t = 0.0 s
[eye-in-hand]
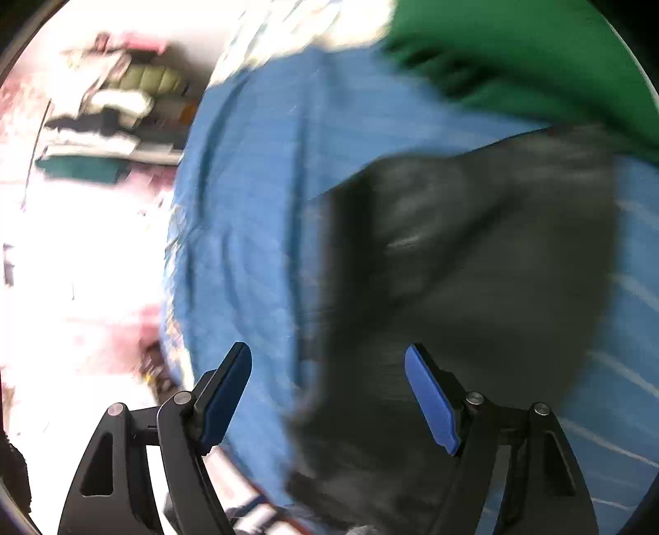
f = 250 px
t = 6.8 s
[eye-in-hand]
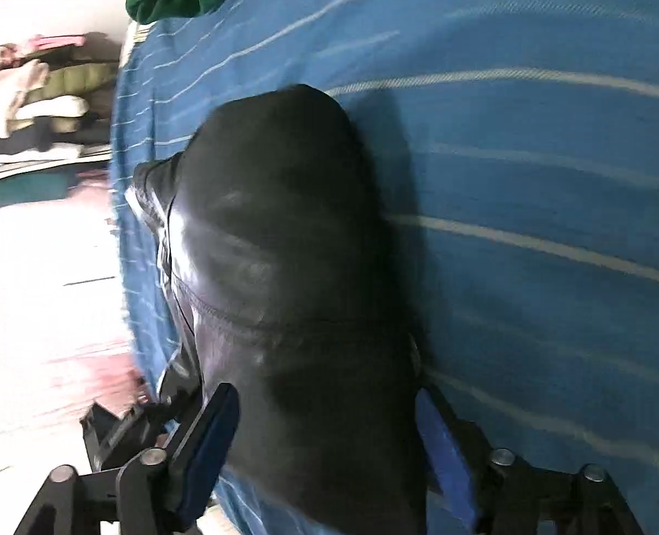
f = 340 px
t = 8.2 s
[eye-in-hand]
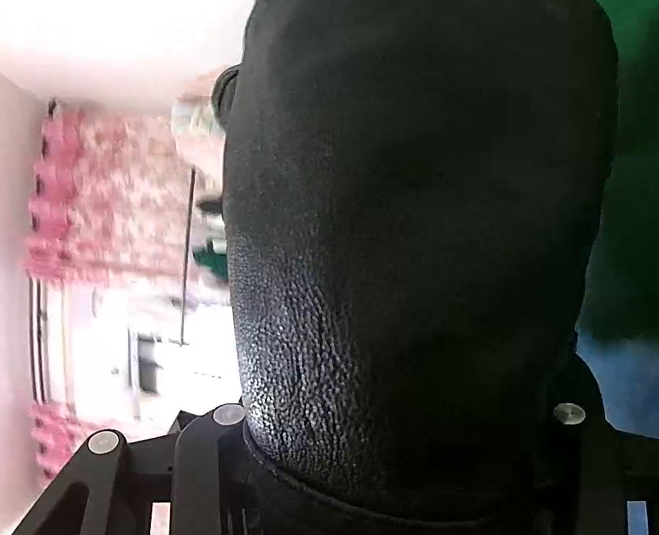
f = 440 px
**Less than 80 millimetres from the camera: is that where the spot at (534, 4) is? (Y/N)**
Y.

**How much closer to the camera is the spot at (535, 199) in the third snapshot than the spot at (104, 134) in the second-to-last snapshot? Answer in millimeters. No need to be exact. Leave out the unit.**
1409

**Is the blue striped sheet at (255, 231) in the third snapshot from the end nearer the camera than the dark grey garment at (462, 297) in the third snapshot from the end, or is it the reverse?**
dark grey garment

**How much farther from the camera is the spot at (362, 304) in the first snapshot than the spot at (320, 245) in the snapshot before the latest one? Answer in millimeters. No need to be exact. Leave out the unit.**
69

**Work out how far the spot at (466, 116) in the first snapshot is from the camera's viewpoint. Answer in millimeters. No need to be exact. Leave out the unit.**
128

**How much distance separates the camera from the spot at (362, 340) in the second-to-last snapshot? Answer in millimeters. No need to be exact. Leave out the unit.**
115

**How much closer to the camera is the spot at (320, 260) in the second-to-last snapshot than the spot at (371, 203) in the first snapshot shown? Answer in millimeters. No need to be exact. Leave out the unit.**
65

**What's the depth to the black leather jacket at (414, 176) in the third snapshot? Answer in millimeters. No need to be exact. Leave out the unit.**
59

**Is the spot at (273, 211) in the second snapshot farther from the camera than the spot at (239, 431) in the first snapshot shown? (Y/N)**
N.

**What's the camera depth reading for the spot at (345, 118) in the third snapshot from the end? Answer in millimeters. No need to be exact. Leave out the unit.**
196

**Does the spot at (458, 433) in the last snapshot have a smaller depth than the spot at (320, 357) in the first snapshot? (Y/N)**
Y.

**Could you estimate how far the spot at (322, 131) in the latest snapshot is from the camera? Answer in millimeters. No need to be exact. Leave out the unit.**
62

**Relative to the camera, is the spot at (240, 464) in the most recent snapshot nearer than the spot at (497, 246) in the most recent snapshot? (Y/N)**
N.

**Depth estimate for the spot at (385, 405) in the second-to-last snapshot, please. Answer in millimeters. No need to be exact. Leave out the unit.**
110

